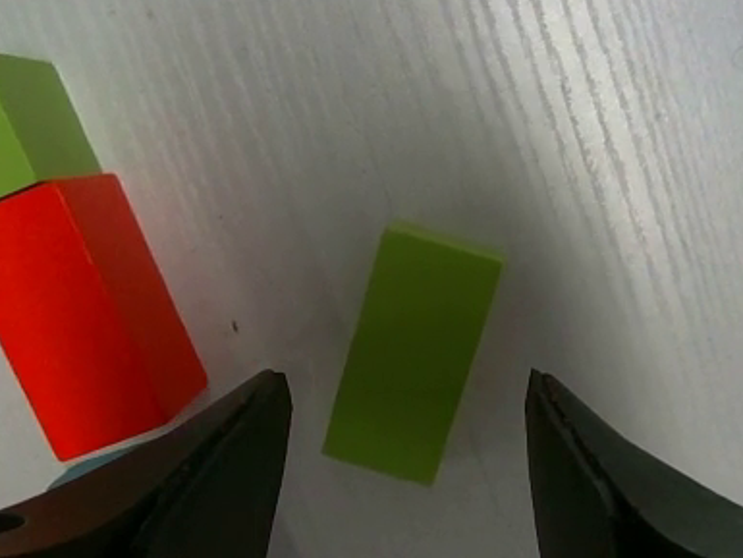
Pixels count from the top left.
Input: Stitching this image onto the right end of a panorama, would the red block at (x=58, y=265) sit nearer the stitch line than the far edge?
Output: Yes
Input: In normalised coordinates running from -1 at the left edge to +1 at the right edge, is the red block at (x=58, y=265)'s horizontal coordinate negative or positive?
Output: Negative
